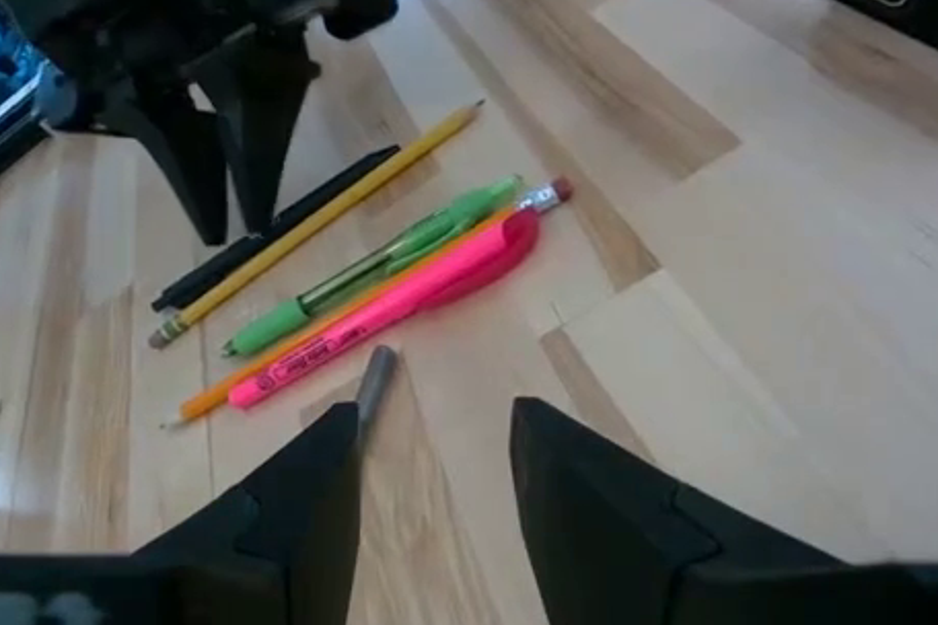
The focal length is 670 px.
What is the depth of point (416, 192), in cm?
28.3
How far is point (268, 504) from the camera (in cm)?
7.0
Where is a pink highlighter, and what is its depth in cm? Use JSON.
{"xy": [492, 251], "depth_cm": 22.9}
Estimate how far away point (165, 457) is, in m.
0.277
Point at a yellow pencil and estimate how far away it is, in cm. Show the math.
Position in the image: (182, 319)
Opposite edges: (150, 343), (479, 107)
Span in the image = √((479 − 150)² + (343 − 107)²) = 405 px
Real span ≈ 18.7 cm
Distance = focal length × real span ÷ span in the image = 670 × 18.7 ÷ 405 = 30.9 cm
